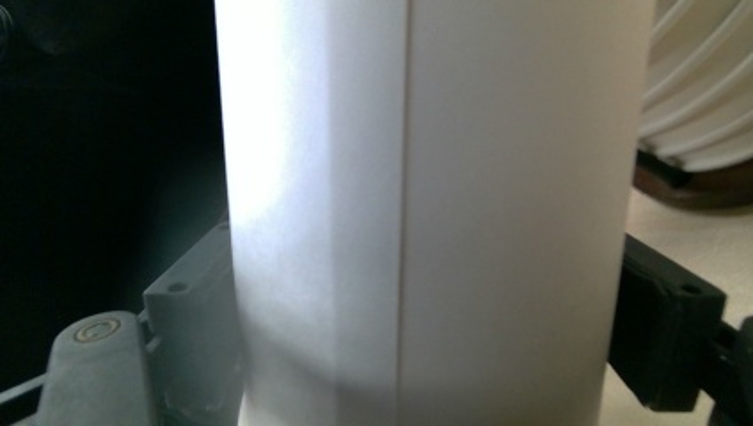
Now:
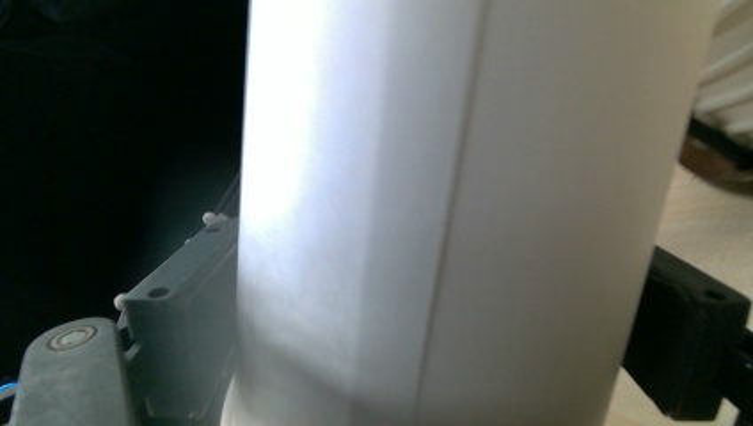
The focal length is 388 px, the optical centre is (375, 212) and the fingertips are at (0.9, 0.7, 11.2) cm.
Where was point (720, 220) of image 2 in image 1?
[663, 233]
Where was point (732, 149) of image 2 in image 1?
[664, 170]
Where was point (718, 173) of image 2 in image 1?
[657, 190]
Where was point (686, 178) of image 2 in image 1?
[636, 194]
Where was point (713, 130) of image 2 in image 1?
[646, 154]
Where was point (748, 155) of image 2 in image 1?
[679, 175]
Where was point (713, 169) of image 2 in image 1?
[653, 187]
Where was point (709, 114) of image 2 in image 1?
[642, 140]
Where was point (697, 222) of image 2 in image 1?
[646, 234]
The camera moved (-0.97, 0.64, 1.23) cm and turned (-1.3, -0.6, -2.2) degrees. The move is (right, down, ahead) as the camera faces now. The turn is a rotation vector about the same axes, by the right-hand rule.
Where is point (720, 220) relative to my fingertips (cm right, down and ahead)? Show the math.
Same point in image 1: (663, 233)
Lens distortion: small
Without the rotation = (663, 233) rotated by (1.3, 0.6, 2.2) degrees = (668, 235)
Parallax in x = 668 - 720 = -52 px
Pixels from centre = 668 - 375 = 293 px
Depth = (focal length · move right - pixels from centre · move ahead) / parallax = (388 · (-0.97) - 293 · 1.23) / (-52) = (-376.36 - 360.39) / (-52) = -736.75 / (-52) = 14.2 cm
Right of the camera ≈ 12.8 cm
Down from the camera ≈ 0.3 cm
From the fingertips = (right, down, depth) - fingertips = (12.8, 0.3, 14.2) - (0.9, 0.7, 11.2) = (11.9, -0.4, 3.0) cm
Between the fingers? no
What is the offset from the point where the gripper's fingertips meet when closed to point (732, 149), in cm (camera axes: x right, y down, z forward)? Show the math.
Same point in image 1: (664, 170)
Lens distortion: small
Without the rotation = (664, 170) rotated by (1.3, 0.6, 2.2) degrees = (673, 172)
Parallax in x = 673 - 732 = -59 px
Pixels from centre = 673 - 375 = 298 px
Depth = (focal length · move right - pixels from centre · move ahead) / parallax = (388 · (-0.97) - 298 · 1.23) / (-59) = (-376.36 - 366.54) / (-59) = -742.9 / (-59) = 12.6 cm
Right of the camera = (x - centre x) · depth / focal length = (732 - 375) · 12.6 / 388 = 11.6 cm
Down from the camera = (y - centre y) · depth / focal length = (149 - 212) · 12.6 / 388 = -2.0 cm
From the fingertips = (right, down, depth) - fingertips = (11.6, -2.0, 12.6) - (0.9, 0.7, 11.2) = (10.7, -2.7, 1.4) cm
Between the fingers? no
